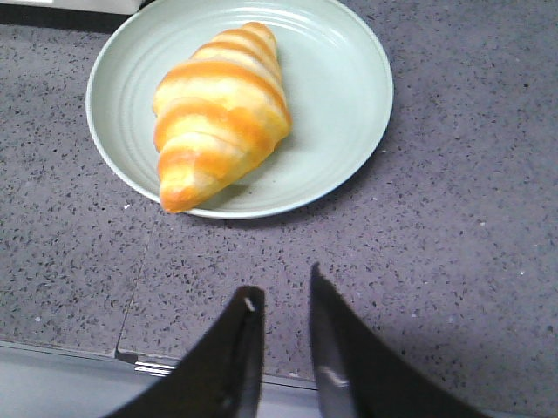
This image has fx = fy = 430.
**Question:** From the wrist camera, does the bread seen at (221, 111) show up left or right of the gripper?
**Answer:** left

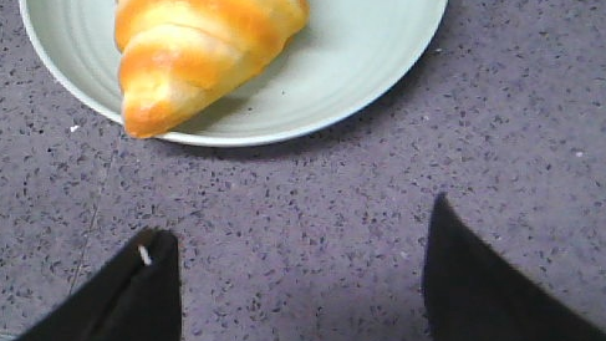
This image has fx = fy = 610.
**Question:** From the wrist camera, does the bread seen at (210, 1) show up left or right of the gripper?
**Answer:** left

